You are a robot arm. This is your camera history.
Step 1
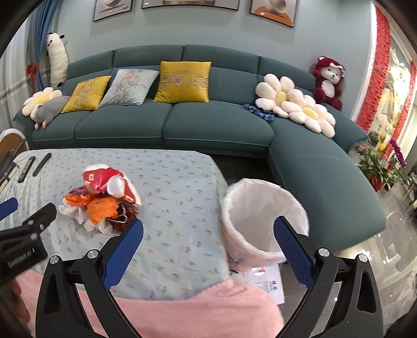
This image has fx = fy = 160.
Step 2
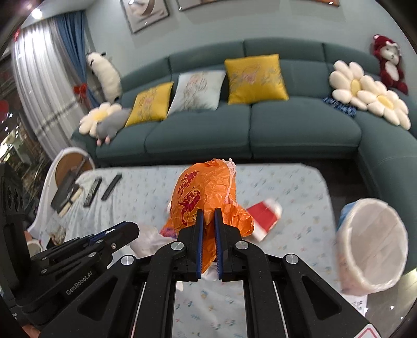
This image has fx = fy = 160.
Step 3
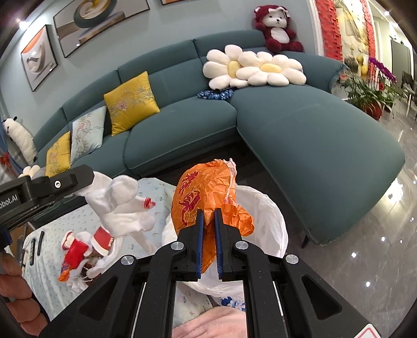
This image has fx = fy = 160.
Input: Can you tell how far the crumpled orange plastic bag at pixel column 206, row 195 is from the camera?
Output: 0.128 metres.
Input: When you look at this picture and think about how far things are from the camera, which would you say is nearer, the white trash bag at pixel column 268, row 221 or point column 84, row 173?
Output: Point column 84, row 173.
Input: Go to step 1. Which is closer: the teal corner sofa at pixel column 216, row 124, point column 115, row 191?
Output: Point column 115, row 191.
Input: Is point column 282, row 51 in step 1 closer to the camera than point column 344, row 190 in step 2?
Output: No.
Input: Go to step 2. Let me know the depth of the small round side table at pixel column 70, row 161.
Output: 1.106 metres.
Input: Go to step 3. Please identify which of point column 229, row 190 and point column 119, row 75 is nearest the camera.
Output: Point column 229, row 190.
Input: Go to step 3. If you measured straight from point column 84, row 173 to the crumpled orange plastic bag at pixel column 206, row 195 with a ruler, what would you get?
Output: 0.109 metres.
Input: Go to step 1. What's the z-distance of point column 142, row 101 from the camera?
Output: 1.067 metres.
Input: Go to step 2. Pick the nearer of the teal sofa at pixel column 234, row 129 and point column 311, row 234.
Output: Point column 311, row 234.
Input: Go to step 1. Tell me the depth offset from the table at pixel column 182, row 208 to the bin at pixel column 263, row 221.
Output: 0.136 metres.
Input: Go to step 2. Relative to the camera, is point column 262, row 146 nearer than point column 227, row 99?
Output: Yes.
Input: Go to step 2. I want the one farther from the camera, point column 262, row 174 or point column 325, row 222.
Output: Point column 262, row 174.
